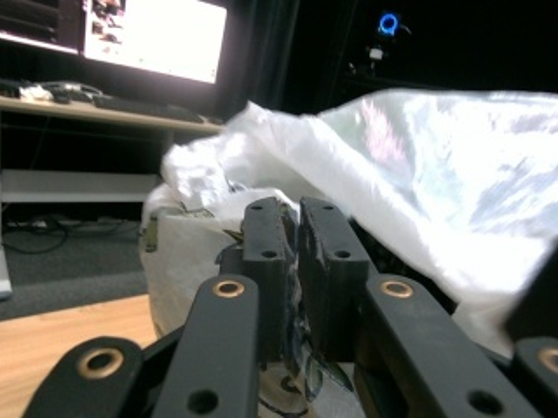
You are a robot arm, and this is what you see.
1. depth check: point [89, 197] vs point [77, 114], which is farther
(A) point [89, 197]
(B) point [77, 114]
A
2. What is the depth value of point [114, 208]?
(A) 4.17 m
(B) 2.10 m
B
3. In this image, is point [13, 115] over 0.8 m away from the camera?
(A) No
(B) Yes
B
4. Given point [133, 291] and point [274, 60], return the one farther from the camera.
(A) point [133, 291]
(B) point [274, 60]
B
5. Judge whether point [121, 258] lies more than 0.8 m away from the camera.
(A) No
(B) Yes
B
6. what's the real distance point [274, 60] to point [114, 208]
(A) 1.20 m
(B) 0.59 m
A
